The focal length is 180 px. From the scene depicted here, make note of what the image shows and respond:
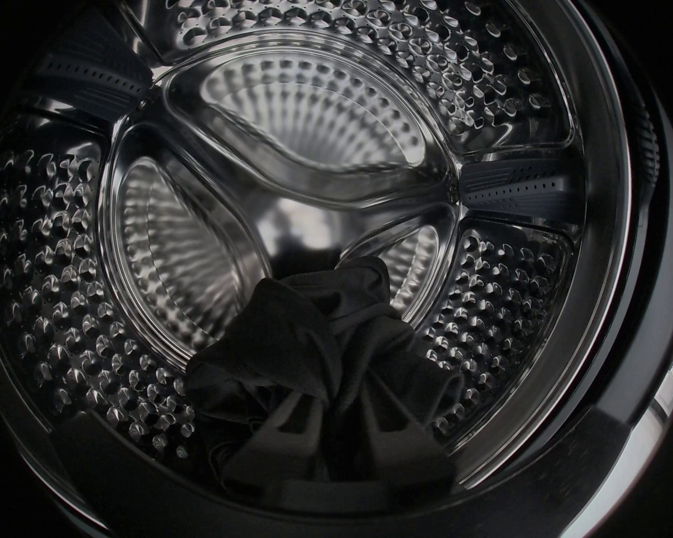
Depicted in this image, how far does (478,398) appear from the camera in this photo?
158 mm

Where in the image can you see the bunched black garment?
(294, 337)

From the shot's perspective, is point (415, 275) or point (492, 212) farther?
point (415, 275)

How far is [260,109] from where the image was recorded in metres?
0.141

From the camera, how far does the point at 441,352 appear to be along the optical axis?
9.49 inches

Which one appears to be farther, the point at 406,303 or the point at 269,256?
the point at 406,303

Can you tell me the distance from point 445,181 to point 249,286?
0.294m

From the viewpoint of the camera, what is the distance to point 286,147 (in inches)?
6.04

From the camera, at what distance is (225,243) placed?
15.6 centimetres

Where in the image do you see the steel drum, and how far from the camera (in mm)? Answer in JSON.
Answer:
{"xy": [315, 119], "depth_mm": 166}

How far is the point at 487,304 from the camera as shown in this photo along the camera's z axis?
0.666 ft

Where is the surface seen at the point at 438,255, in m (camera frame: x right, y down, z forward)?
(0.172, -0.023, 0.277)

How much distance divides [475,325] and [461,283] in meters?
0.069

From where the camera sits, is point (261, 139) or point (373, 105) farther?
point (373, 105)

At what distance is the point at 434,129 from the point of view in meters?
0.197

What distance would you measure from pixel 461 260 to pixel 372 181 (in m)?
0.191

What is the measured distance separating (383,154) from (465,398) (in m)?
0.331

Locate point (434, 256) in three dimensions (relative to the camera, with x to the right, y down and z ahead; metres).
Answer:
(0.166, -0.021, 0.279)

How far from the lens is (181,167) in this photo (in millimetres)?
128
